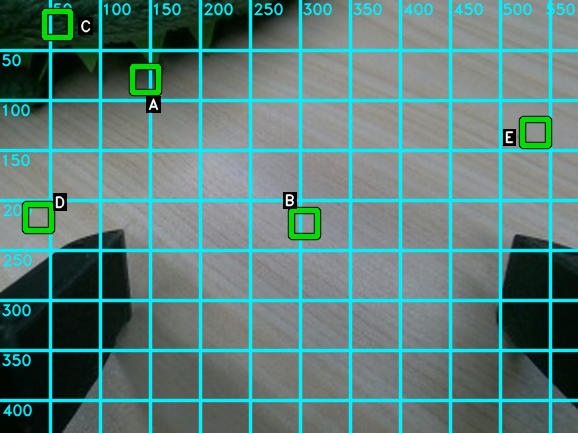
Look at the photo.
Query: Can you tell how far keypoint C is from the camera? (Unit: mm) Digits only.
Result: 104
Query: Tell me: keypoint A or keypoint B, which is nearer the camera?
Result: keypoint B
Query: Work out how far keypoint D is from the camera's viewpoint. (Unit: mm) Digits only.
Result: 109
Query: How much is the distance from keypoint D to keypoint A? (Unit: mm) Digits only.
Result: 58
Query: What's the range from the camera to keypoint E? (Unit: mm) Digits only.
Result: 128
